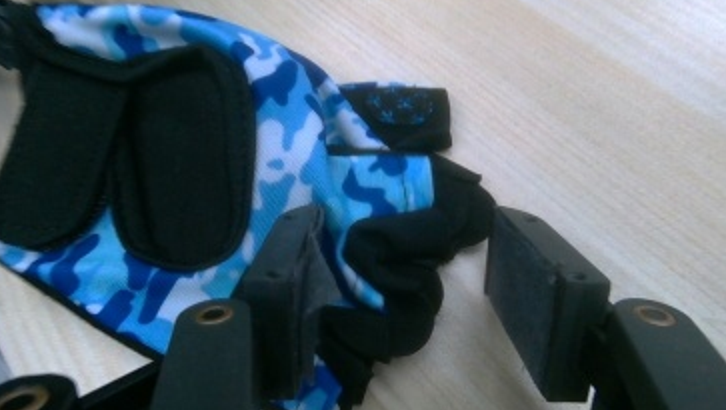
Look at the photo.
how about the point at x=511, y=407, is it farther than 6 inches from the camera
(Y/N) Answer: N
Distance from camera: which is greater, the point at x=111, y=113 or the point at x=163, y=377? Reply in plain English. Answer: The point at x=111, y=113 lies farther out.
Let me know the depth of the point at x=617, y=337. Reply in plain English. Answer: 2.4 inches, roughly.
Measure how far the point at x=111, y=113 and the point at x=163, y=377 are from each other. Reply in plain English. Answer: Just about 3.5 inches.
How far back from the lens is the point at x=295, y=161? Reply in plain English. Answer: 4.4 inches.
What's the distance to the point at x=703, y=27 from the camera position? Reply in plain English. Answer: I'd say 5.1 inches.
What's the camera's distance to the point at x=341, y=313? Reply in plain English. Answer: About 3.5 inches from the camera.
The point at x=617, y=337 to the point at x=341, y=313, how far? Reply in plain English. Answer: About 1.9 inches, straight-line.
